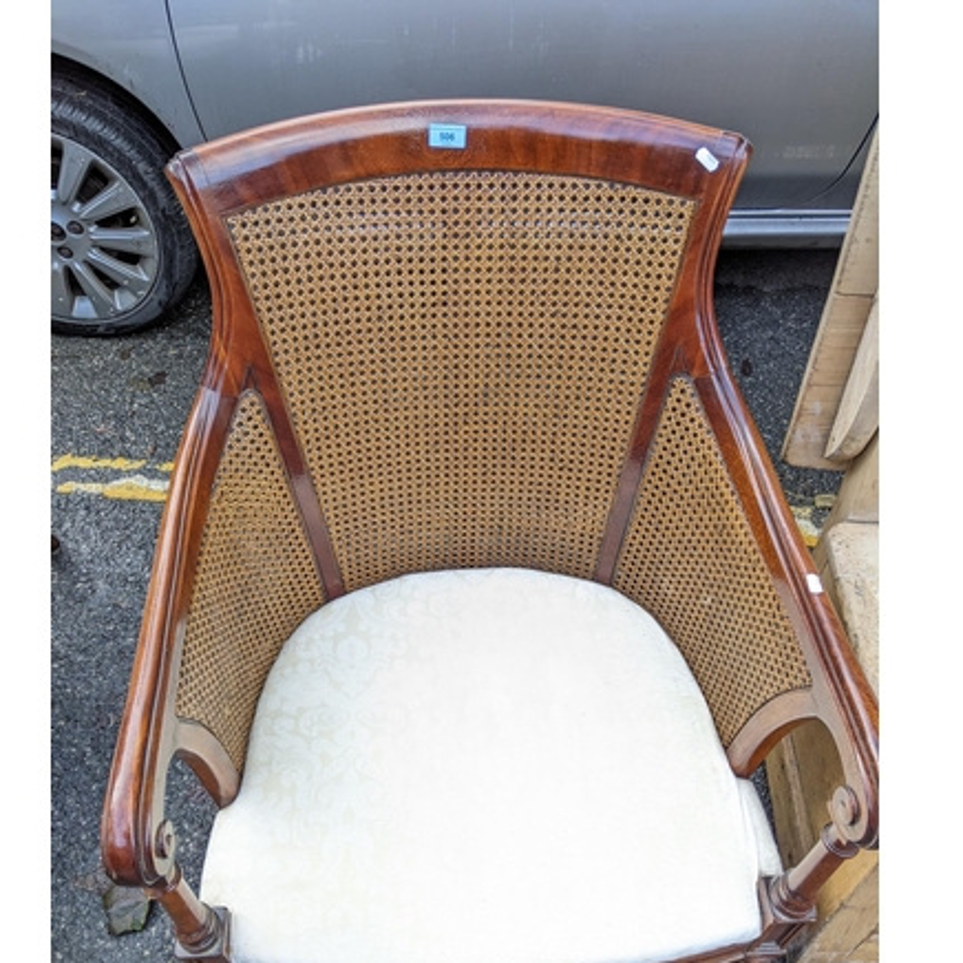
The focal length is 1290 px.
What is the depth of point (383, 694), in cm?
120.7
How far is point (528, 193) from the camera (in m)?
1.069
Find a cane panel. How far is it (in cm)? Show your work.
Pixel: (462, 358)
Opposite edges: (392, 575), (524, 173)
Apparent size = √((524 − 392)² + (575 − 173)²) = 423 px
True size ≈ 37.5 cm
Depth = focal length × true size ÷ apparent size = 1290 × 37.5 ÷ 423 = 114.4 cm
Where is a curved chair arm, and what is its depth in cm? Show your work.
Pixel: (160, 679)
Opposite edges: (138, 882), (204, 387)
Apparent size = √((204 − 138)² + (882 − 387)²) = 499 px
True size ≈ 39.6 cm
Depth = focal length × true size ÷ apparent size = 1290 × 39.6 ÷ 499 = 102.4 cm
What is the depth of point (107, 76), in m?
1.653
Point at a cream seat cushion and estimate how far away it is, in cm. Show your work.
Pixel: (484, 794)
Opposite edges: (219, 816), (749, 785)
Apparent size = √((749 − 219)² + (816 − 785)²) = 531 px
True size ≈ 47.0 cm
Depth = focal length × true size ÷ apparent size = 1290 × 47.0 ÷ 531 = 114.2 cm
